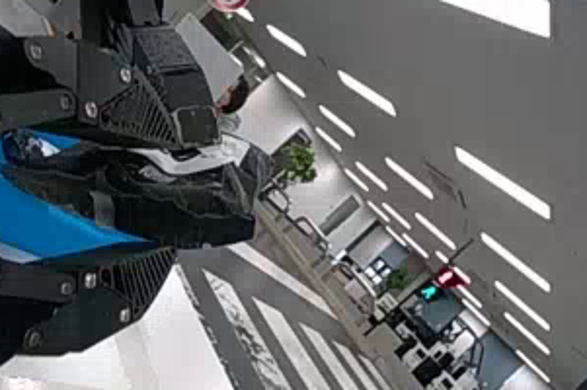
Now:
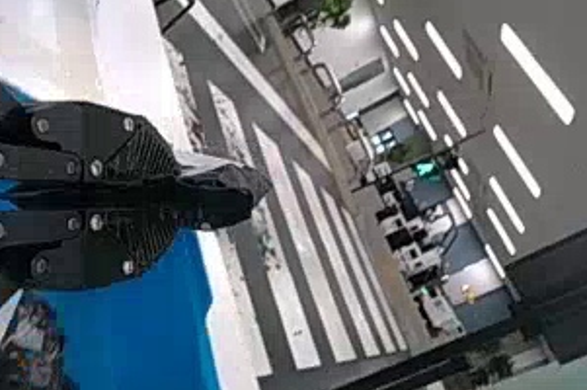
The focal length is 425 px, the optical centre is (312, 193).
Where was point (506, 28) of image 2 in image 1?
[459, 150]
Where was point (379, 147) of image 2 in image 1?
[375, 278]
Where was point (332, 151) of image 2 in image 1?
[332, 296]
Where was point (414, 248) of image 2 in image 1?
[445, 377]
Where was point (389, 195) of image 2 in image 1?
[401, 327]
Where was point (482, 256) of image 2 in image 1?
[518, 364]
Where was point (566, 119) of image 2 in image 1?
[546, 215]
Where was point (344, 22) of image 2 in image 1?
[311, 176]
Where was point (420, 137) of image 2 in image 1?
[412, 258]
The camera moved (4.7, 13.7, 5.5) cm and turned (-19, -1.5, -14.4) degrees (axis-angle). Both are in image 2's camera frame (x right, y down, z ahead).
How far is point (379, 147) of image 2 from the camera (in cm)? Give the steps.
In image 1: (375, 278)
Lens distortion: small
Without the rotation = (375, 278) rotated by (19, 1.5, 14.4) degrees = (380, 151)
Parallax in y = 151 − 147 = 4 px, too small to triangulate
Depth ≈ 762.4 cm
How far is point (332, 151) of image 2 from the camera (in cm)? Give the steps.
In image 1: (332, 296)
Lens distortion: small
Without the rotation = (332, 296) rotated by (19, 1.5, 14.4) degrees = (334, 158)
Parallax in y = 158 − 151 = 7 px, too small to triangulate
Depth ≈ 748.8 cm
